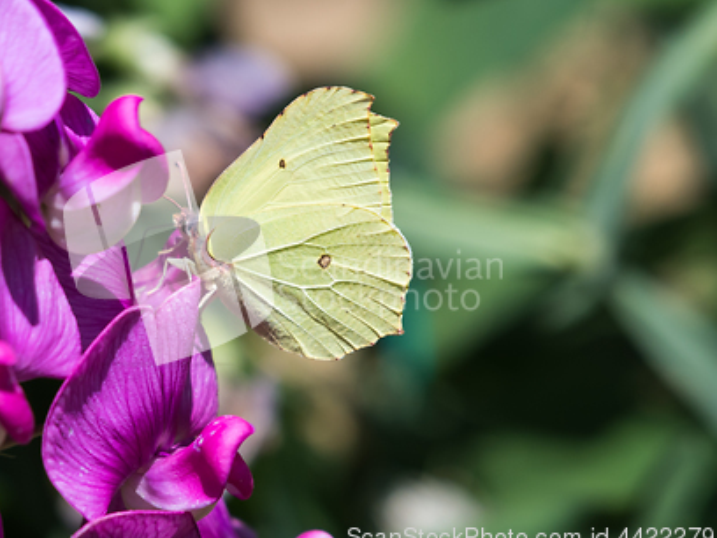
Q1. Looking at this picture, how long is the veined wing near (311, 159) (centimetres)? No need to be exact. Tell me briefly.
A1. Around 3 centimetres long.

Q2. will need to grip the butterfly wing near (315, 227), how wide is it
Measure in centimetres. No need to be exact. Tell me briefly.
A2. My estimate is 3 centimetres.

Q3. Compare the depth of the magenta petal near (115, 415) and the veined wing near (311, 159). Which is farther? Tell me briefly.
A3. The veined wing lies farther out.

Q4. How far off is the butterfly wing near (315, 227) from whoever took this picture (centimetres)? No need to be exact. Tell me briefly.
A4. Close to 18 centimetres.

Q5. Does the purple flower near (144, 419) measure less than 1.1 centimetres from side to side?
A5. no

